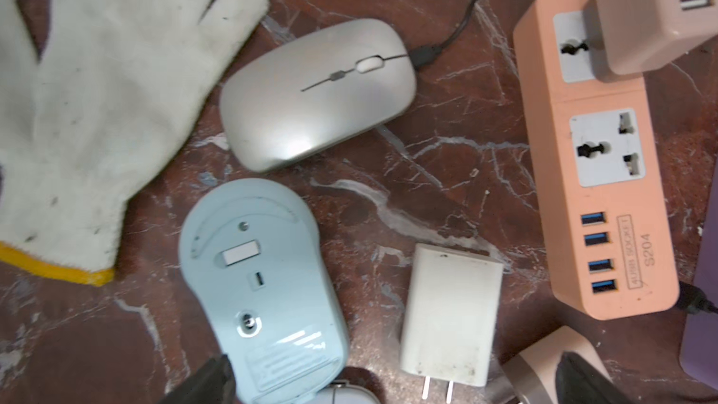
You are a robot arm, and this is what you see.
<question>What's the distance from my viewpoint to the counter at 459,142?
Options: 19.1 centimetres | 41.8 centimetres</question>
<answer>19.1 centimetres</answer>
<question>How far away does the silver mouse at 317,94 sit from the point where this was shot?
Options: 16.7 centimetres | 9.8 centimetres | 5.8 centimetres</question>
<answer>16.7 centimetres</answer>
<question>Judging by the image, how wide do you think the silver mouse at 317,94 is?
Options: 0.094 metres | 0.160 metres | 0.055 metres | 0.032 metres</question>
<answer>0.055 metres</answer>
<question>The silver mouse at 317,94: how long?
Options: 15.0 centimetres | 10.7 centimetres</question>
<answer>10.7 centimetres</answer>
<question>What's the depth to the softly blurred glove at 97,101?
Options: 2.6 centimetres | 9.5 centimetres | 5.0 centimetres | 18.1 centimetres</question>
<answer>18.1 centimetres</answer>
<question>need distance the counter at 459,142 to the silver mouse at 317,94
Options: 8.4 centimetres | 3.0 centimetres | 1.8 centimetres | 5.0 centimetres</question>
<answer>8.4 centimetres</answer>
